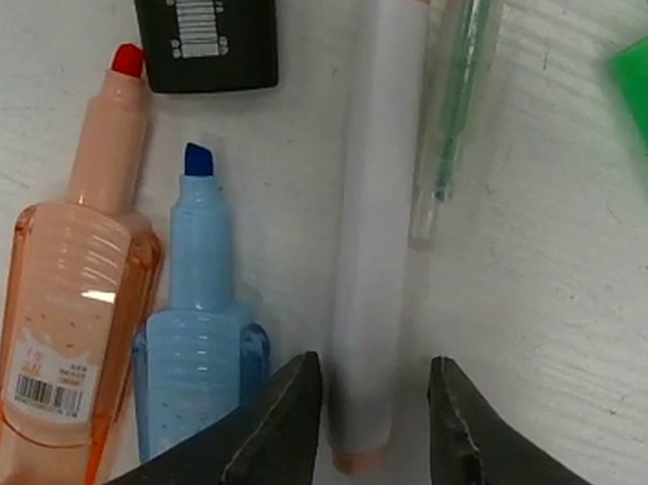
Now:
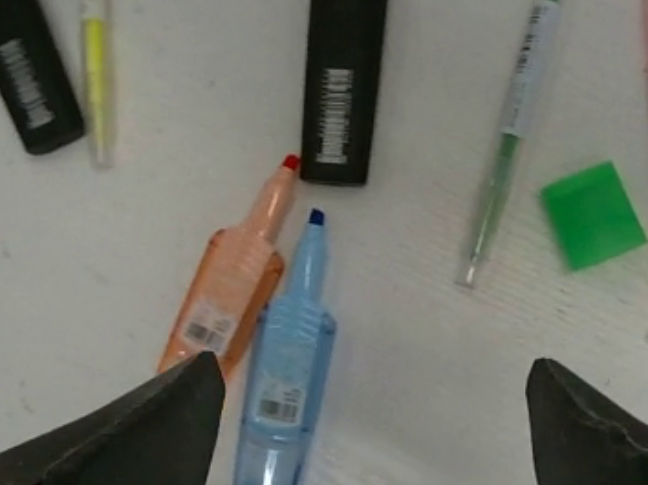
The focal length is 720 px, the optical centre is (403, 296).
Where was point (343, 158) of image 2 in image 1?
[221, 44]
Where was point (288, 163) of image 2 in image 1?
[123, 64]
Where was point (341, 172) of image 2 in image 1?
[224, 73]
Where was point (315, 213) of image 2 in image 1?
[194, 151]
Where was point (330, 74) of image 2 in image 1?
out of view
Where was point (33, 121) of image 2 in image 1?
out of view
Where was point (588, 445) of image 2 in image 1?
on the gripper
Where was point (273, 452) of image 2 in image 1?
out of view
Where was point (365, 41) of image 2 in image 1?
out of view
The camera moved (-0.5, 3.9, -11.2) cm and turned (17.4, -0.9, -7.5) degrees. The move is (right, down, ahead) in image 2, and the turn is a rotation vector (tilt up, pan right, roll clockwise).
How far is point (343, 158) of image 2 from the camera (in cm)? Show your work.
Same point in image 1: (221, 44)
Lens distortion: small
Corrected for the turn = (221, 44) rotated by (-17.4, 0.9, 7.5) degrees = (262, 253)
Disparity in y = 253 - 158 = 95 px
Pixels from centre = 253 - 296 = -43 px
Depth = (focal length * move down - pixels from centre * move ahead) / disparity = (720 * 3.9 - (-43) * (-11.2)) / 95 = (2808 - 481.6) / 95 = 2326.4 / 95 = 24.5 cm
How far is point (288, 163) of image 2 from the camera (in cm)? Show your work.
Same point in image 1: (123, 64)
Lens distortion: small
Corrected for the turn = (123, 64) rotated by (-17.4, 0.9, 7.5) degrees = (168, 259)
Disparity in x = 168 - 288 = -120 px
Pixels from centre = 168 - 403 = -235 px
Depth = (focal length * move right - pixels from centre * move ahead) / disparity = (720 * (-0.5) - (-235) * (-11.2)) / (-120) = (-360 - 2632) / (-120) = -2992 / (-120) = 24.9 cm
